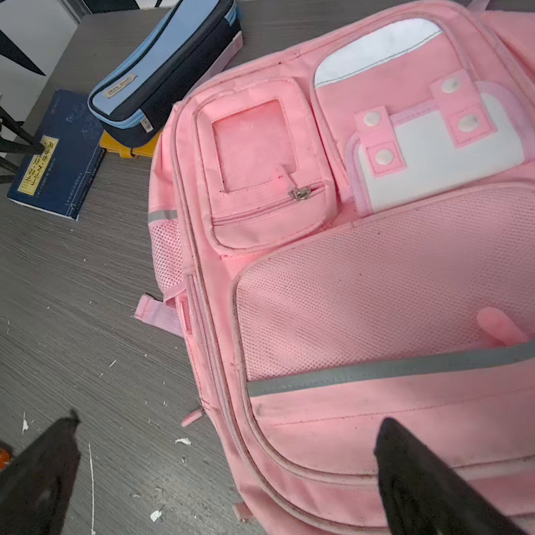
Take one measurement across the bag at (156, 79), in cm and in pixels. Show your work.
Real size: about 22.1 cm
Edge pixels: (107, 131), (234, 0)
Size in pixels = sqrt((234 - 107)^2 + (131 - 0)^2) = 182 px
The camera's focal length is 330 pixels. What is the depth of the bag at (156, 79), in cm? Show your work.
Distance from the camera = focal length * real size / size in pixels = 330 * 22.1 / 182 = 40.1 cm
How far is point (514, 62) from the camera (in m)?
0.233
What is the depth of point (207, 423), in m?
0.301
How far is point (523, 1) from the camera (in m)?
0.326
